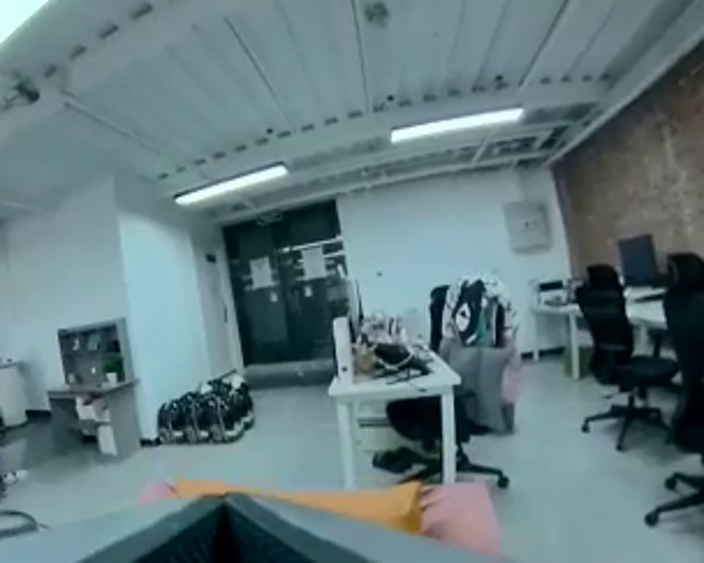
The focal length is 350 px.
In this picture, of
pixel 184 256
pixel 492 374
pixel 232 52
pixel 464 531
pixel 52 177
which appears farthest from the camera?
pixel 184 256

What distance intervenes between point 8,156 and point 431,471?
12.569ft

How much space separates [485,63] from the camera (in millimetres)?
2797

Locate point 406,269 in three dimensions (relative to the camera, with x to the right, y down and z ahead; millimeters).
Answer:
(709, -151, 4740)

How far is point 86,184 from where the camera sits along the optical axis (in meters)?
2.701

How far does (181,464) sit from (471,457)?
2.158 meters

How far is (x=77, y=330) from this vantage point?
2.582 meters

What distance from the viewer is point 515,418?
2.852m

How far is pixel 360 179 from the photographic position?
4535mm

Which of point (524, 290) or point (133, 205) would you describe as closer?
point (133, 205)

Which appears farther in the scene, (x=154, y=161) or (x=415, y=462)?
(x=154, y=161)

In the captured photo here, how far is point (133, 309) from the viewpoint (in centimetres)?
272.5

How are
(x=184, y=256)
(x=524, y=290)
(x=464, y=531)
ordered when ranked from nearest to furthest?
(x=464, y=531)
(x=184, y=256)
(x=524, y=290)

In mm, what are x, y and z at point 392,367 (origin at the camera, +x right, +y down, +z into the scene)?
(204, 406, 1703)

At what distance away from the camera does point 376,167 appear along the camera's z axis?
178.26 inches

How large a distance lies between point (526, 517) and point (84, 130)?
3806mm

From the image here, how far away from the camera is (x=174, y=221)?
3726 mm

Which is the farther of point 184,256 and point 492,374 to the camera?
point 184,256

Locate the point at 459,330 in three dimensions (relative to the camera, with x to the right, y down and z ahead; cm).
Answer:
(58.7, 25.3, 195.3)

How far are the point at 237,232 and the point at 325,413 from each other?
289.6cm

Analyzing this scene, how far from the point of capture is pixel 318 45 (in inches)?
85.85

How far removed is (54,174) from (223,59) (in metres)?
1.987

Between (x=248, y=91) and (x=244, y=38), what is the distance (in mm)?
603
